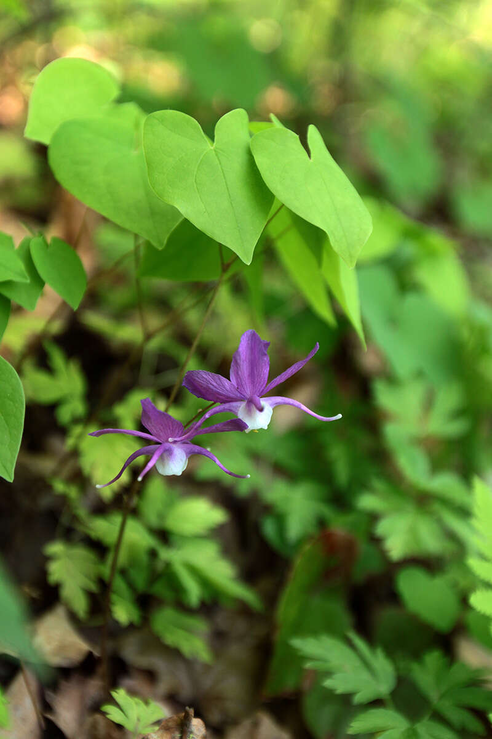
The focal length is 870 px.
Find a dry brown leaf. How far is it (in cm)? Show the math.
Location: (59, 639)
Edge pixels: (45, 613), (74, 666)
Apparent size = √((74 − 45)² + (666 − 613)²) = 60 px
Actual size ≈ 2.0 cm
Depth = focal length × actual size / apparent size = 870 × 2.0 / 60 = 29.0 cm
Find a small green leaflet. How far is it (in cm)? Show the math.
Location: (210, 177)
Edge pixels: (158, 111), (256, 240)
Apparent size = √((256 − 158)² + (240 − 111)²) = 162 px
Actual size ≈ 4.4 cm
Depth = focal length × actual size / apparent size = 870 × 4.4 / 162 = 23.6 cm
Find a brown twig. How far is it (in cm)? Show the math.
Location: (32, 696)
Edge pixels: (21, 661), (43, 729)
Apparent size = √((43 − 21)² + (729 − 661)²) = 71 px
Actual size ≈ 2.2 cm
Depth = focal length × actual size / apparent size = 870 × 2.2 / 71 = 27.0 cm
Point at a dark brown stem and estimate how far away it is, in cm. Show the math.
Location: (109, 586)
Edge pixels: (107, 694), (136, 480)
Apparent size = √((136 − 107)² + (694 − 480)²) = 216 px
Actual size ≈ 7.0 cm
Depth = focal length × actual size / apparent size = 870 × 7.0 / 216 = 28.2 cm
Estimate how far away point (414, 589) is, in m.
0.347
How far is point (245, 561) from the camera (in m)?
0.402
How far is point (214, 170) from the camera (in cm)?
24.1
